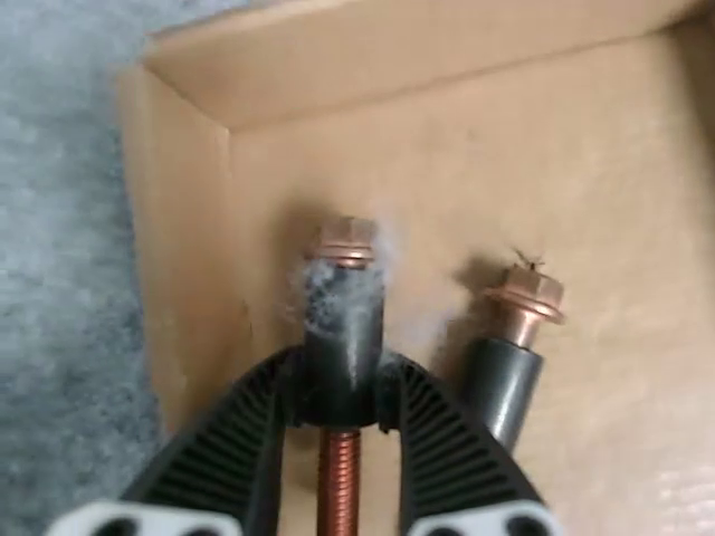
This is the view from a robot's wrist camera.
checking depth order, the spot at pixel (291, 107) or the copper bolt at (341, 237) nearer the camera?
The nearer one is the copper bolt at (341, 237).
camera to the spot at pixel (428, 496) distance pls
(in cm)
Close to 8.2cm.
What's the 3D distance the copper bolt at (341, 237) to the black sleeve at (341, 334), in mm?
~22mm
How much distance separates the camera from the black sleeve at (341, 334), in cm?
It's 11.0cm away.
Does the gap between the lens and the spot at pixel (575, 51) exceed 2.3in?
Yes.
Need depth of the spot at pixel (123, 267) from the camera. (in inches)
Close to 5.9in.
